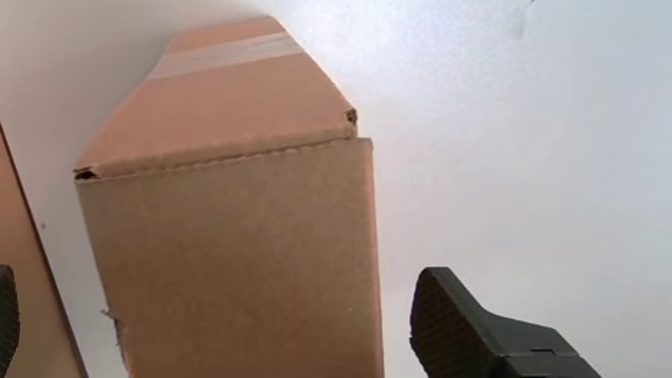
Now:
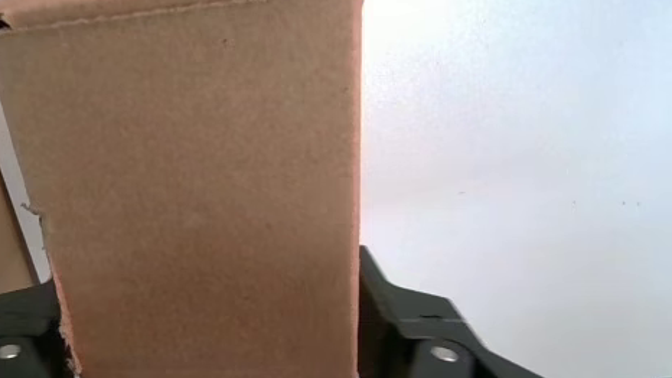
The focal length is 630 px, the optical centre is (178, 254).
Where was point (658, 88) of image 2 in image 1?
[664, 162]
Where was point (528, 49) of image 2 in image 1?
[535, 132]
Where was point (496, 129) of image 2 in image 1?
[512, 205]
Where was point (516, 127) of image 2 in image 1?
[532, 203]
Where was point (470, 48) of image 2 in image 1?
[481, 133]
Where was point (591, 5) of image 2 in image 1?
[591, 90]
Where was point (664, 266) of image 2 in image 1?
out of view
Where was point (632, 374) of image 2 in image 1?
out of view
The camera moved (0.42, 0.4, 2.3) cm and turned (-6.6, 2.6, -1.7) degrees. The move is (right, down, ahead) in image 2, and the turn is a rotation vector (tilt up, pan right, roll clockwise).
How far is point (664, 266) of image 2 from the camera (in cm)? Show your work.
Same point in image 1: out of view, so can't triangulate
Depth by eye ≈ 39.3 cm
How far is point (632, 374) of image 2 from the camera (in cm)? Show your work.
Same point in image 1: out of view, so can't triangulate
Depth by eye ≈ 44.9 cm
